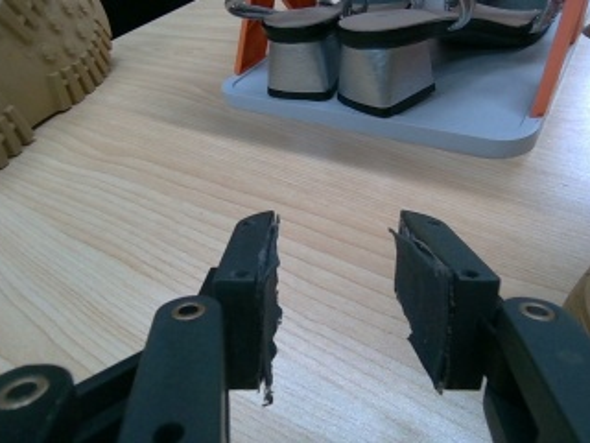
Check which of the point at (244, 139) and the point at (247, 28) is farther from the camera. point at (247, 28)
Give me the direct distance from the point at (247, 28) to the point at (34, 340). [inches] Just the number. 11
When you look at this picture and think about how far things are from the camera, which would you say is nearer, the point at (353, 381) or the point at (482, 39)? point at (353, 381)
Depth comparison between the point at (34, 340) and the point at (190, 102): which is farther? point at (190, 102)
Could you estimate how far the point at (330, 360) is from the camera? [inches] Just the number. 6
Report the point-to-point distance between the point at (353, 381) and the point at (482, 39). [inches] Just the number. 10
